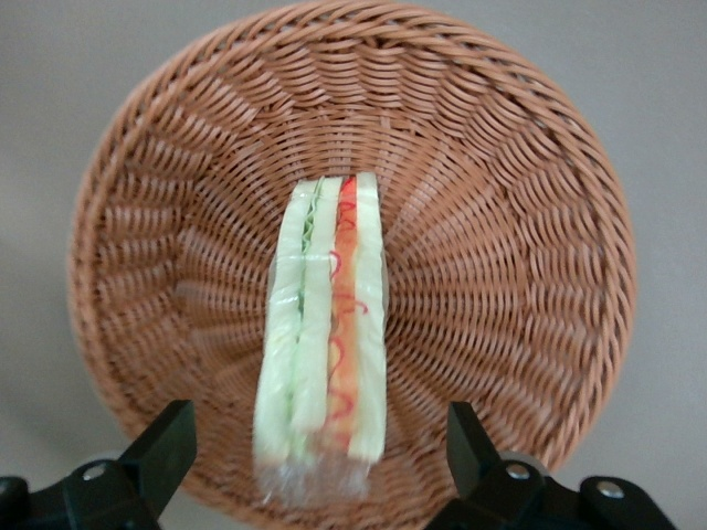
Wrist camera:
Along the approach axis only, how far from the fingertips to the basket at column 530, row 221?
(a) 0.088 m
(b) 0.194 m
a
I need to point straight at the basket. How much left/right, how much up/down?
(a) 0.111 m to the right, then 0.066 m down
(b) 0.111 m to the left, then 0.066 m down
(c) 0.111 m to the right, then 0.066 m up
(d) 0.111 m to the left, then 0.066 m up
c
